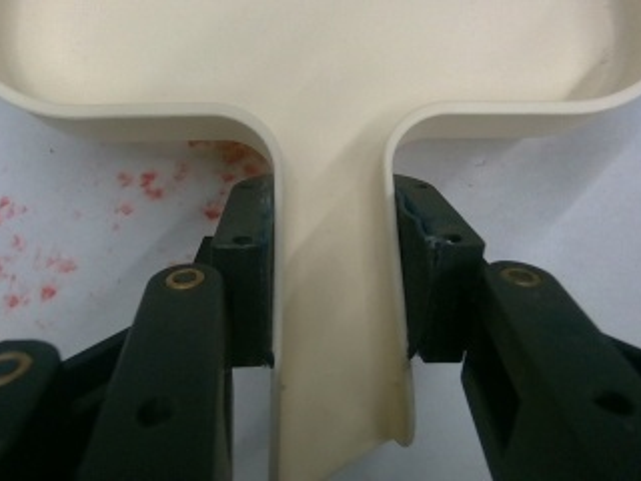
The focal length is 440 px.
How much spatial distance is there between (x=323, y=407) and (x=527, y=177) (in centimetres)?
9.4

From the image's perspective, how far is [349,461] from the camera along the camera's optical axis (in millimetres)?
97

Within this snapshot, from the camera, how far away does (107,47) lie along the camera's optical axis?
11.4cm

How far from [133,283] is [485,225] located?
0.11 meters

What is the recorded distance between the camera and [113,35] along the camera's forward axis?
4.55 inches

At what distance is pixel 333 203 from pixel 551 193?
75 millimetres

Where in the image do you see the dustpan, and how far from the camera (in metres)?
(323,61), 0.117 metres

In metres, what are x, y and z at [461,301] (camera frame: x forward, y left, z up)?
(0.077, -0.025, -0.011)

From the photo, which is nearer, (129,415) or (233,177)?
(129,415)

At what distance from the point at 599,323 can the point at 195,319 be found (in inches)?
5.01

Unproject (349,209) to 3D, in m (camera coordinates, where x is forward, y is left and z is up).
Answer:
(0.106, -0.007, 0.008)

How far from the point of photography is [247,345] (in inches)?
3.07

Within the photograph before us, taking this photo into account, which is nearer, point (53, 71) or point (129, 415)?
point (129, 415)

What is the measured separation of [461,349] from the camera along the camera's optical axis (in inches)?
3.20

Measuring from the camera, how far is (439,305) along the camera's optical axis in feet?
0.26

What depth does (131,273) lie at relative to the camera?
4.96 inches

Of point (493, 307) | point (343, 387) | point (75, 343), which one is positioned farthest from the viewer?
point (75, 343)

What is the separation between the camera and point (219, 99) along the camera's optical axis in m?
0.11
